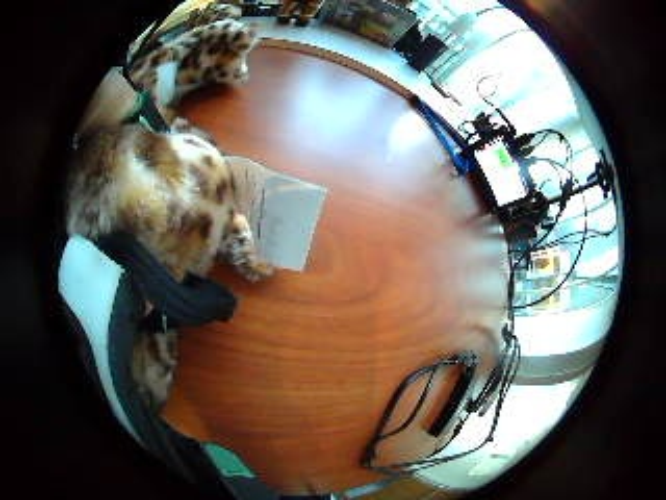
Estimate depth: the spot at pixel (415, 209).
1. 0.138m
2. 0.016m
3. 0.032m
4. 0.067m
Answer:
1. 0.138m
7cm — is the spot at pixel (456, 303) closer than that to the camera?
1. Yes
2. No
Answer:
2. No
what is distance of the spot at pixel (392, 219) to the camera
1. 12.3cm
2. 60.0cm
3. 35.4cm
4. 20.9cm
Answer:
1. 12.3cm
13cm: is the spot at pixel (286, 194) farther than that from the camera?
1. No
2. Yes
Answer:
1. No
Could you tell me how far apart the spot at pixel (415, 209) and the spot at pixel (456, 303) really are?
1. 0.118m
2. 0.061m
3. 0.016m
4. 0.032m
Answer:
1. 0.118m
